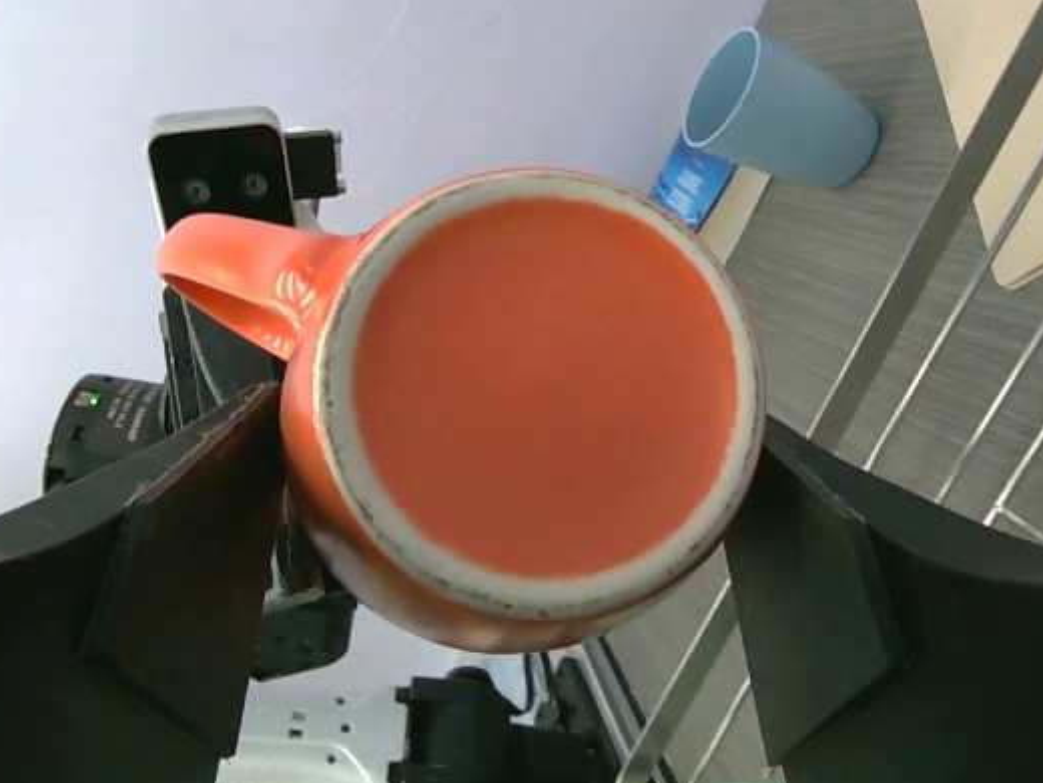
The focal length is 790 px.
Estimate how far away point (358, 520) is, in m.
0.090
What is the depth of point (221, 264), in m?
0.138
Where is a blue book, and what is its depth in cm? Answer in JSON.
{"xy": [692, 175], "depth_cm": 65.1}
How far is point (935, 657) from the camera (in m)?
0.065
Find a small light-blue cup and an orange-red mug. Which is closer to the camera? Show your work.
Small light-blue cup: at (765, 109), depth: about 45.4 cm
Orange-red mug: at (524, 390), depth: about 9.5 cm
Depths: 9.5 < 45.4
Closer: orange-red mug
